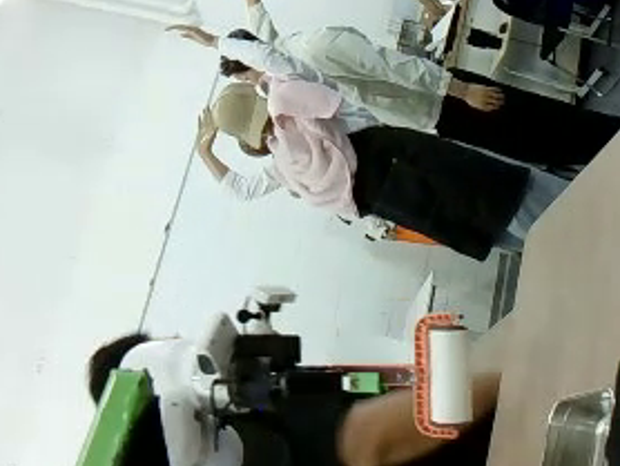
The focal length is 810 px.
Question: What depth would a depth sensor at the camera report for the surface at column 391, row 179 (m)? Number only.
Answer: 2.42

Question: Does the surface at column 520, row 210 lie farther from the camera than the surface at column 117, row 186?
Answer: No

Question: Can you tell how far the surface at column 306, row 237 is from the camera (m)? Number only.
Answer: 4.71

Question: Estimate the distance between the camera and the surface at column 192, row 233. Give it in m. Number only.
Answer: 4.59

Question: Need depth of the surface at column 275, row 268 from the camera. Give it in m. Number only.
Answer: 4.65

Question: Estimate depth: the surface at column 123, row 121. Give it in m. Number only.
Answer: 4.61

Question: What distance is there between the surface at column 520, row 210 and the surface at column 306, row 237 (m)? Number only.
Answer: 2.40

